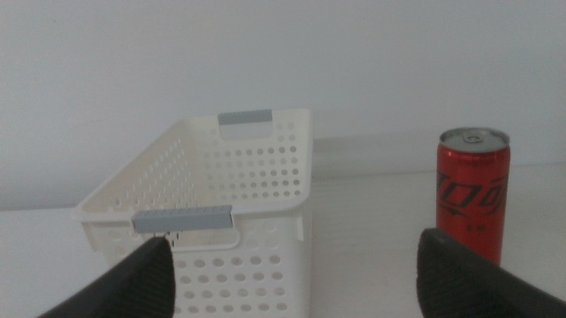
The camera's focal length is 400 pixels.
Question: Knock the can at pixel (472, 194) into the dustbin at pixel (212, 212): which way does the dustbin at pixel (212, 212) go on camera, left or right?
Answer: left

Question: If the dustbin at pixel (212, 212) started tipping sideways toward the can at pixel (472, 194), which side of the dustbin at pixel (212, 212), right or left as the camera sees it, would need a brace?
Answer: right

